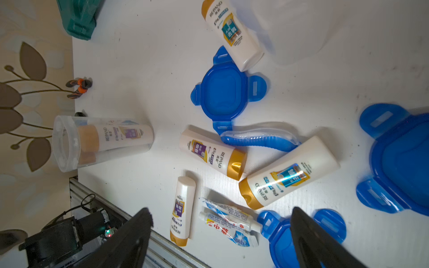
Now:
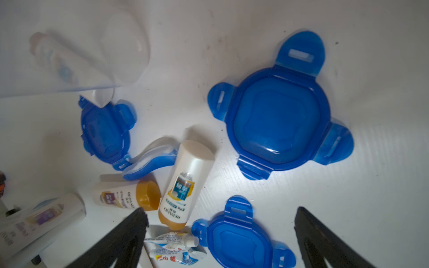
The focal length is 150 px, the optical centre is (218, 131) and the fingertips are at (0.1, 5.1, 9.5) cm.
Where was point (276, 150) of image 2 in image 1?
[425, 192]
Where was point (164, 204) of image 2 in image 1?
[257, 180]
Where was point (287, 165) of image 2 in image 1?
out of view
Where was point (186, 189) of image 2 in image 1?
[297, 178]
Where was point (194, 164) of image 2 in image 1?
[324, 161]
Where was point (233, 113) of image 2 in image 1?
[394, 137]
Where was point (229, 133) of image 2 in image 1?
[374, 153]
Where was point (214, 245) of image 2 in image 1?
[277, 242]
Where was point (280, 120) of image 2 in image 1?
out of view
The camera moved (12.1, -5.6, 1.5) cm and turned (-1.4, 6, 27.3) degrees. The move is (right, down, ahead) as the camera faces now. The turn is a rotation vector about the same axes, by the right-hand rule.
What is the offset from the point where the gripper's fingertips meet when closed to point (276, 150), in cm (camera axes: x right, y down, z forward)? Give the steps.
Match in image 1: (425, 192)
Lens distortion: small
With the camera's turn undone = (425, 192) rotated by (1.4, -6, -27.3) degrees = (388, 95)
Disparity in x = 388 - 276 = 112 px
Pixels from centre = 388 - 218 = 170 px
Depth = (focal length · move right - pixels from centre · move ahead) / disparity = (150 · 12.1 - 170 · 1.5) / 112 = (1815 - 255) / 112 = 1560 / 112 = 13.9 cm
Right of the camera = (x - centre x) · depth / focal length = (276 - 218) · 13.9 / 150 = 5.4 cm
Down from the camera = (y - centre y) · depth / focal length = (150 - 131) · 13.9 / 150 = 1.8 cm
Offset = (right, down, depth) - fingertips = (5.4, 1.8, 13.9) - (0.1, 5.1, 9.5) = (5.3, -3.3, 4.4) cm
If I closed now, would that point be between the fingertips? no
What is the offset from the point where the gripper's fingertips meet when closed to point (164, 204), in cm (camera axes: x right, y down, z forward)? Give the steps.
Match in image 1: (257, 180)
Lens distortion: small
With the camera's turn undone = (257, 180) rotated by (1.4, -6, -27.3) degrees = (258, 156)
Disparity in x = 258 - 164 = 94 px
Pixels from centre = 258 - 218 = 40 px
Depth = (focal length · move right - pixels from centre · move ahead) / disparity = (150 · 12.1 - 40 · 1.5) / 94 = (1815 - 60) / 94 = 1755 / 94 = 18.7 cm
Right of the camera ≈ -6.7 cm
Down from the camera ≈ 8.5 cm
Offset = (right, down, depth) - fingertips = (-6.7, 8.5, 18.7) - (0.1, 5.1, 9.5) = (-6.8, 3.4, 9.2) cm
If I closed now, would that point be between the fingertips? no
